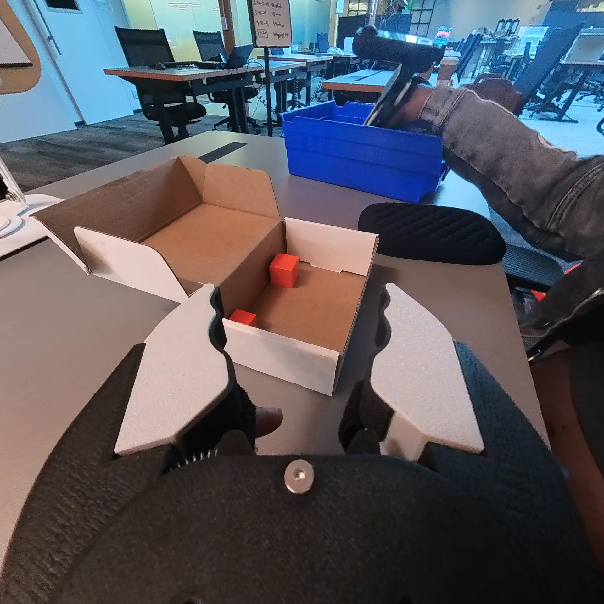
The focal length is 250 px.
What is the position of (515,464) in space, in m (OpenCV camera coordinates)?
(0.046, 0.035, 0.055)

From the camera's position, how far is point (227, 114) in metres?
4.198

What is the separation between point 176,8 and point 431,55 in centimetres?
574.9

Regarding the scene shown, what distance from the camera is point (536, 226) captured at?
35.7 centimetres

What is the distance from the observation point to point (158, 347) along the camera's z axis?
0.085 m

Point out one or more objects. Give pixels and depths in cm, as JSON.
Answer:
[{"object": "bench", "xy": [65, 327], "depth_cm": 23.5}, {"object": "open mailer box", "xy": [294, 330], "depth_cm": 23.5}]

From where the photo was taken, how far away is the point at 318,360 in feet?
0.528

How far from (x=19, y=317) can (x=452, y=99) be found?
597 millimetres

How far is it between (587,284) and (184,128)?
3318mm

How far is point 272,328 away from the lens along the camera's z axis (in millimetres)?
236

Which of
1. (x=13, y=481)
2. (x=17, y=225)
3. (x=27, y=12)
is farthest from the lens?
(x=27, y=12)

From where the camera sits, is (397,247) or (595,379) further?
(397,247)

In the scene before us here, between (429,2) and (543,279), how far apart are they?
685.3 cm

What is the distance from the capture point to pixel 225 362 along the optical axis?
79mm

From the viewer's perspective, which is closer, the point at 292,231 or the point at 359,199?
the point at 292,231

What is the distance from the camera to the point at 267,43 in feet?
4.283

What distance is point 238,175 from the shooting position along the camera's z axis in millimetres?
265

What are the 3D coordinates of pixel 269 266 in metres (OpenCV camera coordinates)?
(-0.033, -0.036, 0.263)
